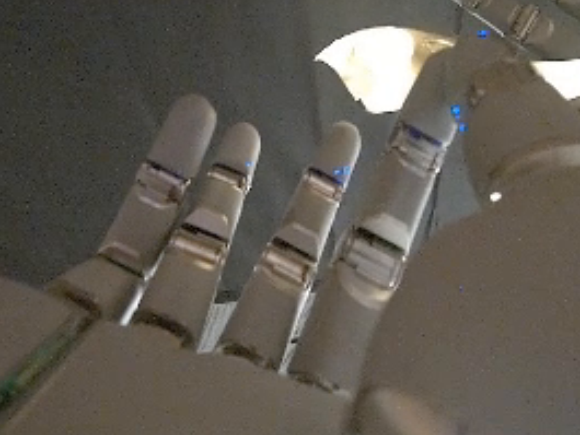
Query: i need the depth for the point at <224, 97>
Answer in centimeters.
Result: The point at <224, 97> sits about 58.4 centimeters away.
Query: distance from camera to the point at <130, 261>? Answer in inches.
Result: That's 4.8 inches.
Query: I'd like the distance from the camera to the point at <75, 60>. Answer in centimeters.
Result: I'd say 54.4 centimeters.
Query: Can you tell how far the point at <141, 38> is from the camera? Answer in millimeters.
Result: It's 529 millimeters away.
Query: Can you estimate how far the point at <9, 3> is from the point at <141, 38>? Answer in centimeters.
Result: About 13.0 centimeters apart.
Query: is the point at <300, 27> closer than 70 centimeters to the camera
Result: Yes.
